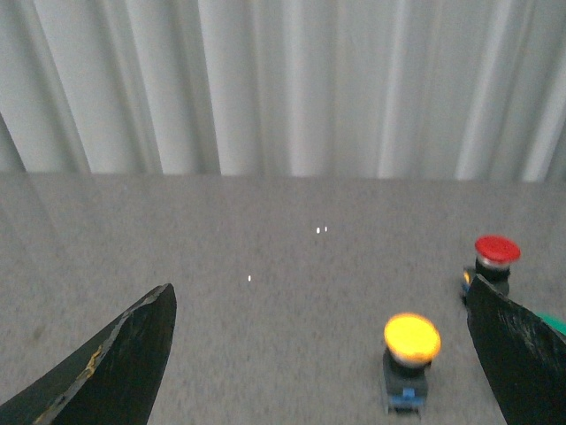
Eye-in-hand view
> What's the forward offset of the red button at x=496, y=258 from the fingertips along the tool axis? Roughly is fine.
about 0.18 m
> I need to point straight at the yellow button at x=410, y=355. How much left/right, how much up/down? Roughly is fine.
0.08 m to the right; 0.13 m down
> does the gripper need to shift left to line up with the red button at x=496, y=258
True or false?
false
> Along the approach vector, what's the offset from the TCP to the yellow button at x=410, y=355? Roughly is fine.
about 0.08 m
